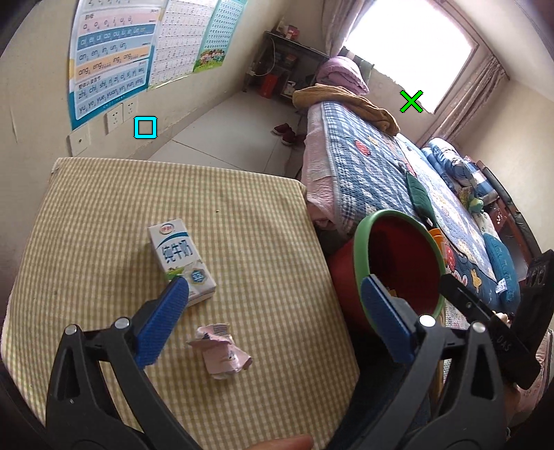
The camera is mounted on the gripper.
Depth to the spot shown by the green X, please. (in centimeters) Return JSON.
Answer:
{"result_cm": 200.5}
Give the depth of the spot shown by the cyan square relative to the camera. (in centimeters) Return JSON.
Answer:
{"result_cm": 79.7}
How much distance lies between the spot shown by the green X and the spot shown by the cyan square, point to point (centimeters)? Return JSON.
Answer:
{"result_cm": 284.0}
